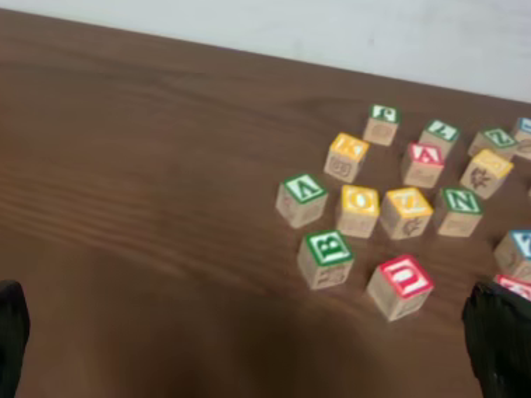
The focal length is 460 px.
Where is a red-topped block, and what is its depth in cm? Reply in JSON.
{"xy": [401, 282], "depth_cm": 32.0}
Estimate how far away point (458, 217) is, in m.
0.380
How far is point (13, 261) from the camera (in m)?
0.339
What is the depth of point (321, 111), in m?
0.521
